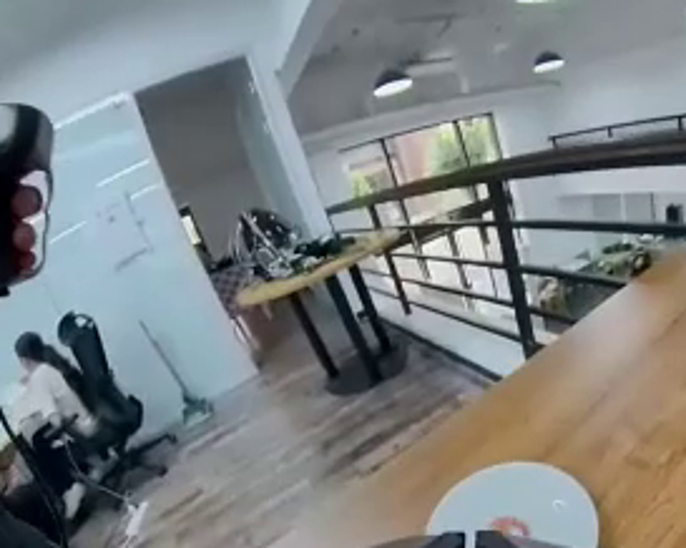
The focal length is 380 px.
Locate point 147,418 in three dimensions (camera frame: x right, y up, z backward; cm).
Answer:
(-135.9, -89.2, -246.5)

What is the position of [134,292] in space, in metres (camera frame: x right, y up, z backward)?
(-1.339, -0.079, -2.478)

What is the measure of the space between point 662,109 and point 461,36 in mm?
2744

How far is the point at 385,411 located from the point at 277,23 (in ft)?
7.67

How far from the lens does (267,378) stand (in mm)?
2535

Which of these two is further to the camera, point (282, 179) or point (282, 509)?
point (282, 179)

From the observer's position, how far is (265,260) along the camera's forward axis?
1.83 meters

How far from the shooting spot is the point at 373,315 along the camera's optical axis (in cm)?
228.0

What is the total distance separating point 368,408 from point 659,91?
5317mm

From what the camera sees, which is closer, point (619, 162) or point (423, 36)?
point (619, 162)

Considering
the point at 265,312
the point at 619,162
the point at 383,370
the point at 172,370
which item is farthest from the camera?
the point at 265,312

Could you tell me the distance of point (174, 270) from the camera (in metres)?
2.53

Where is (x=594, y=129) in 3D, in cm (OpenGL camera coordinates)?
(347.2, 232.2, -475.6)

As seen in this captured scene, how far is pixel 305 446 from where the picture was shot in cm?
162.6

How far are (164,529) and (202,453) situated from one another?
50.4 centimetres

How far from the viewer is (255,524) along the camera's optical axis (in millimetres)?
1278

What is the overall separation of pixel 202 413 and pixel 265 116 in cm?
190.7

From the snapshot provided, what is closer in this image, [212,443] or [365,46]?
[212,443]

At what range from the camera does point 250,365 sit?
2.68 m

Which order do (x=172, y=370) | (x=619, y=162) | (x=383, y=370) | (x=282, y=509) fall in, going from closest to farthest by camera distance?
1. (x=619, y=162)
2. (x=282, y=509)
3. (x=383, y=370)
4. (x=172, y=370)

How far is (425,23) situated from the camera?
420.7cm

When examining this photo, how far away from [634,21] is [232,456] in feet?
19.72

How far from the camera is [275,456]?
5.421 ft
